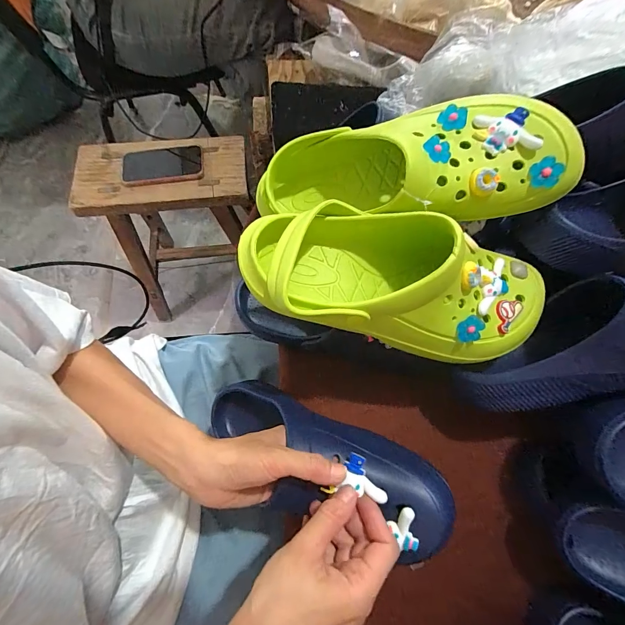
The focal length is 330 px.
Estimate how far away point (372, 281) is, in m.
0.253
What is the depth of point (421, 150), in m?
0.278
